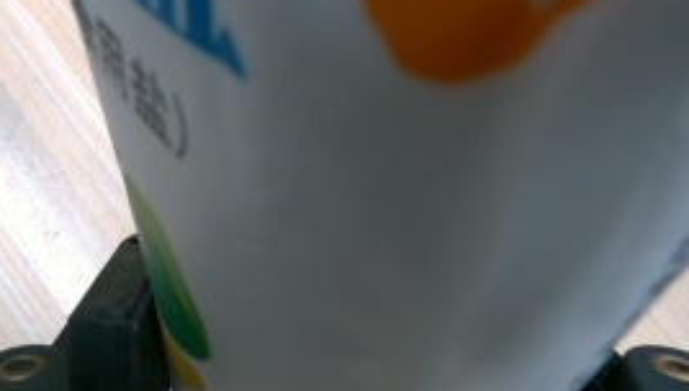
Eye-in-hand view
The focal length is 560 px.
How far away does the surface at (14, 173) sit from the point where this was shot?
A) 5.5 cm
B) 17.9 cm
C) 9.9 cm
B)
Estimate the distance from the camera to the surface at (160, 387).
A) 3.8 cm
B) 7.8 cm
B)
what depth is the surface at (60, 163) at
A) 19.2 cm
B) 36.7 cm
A)
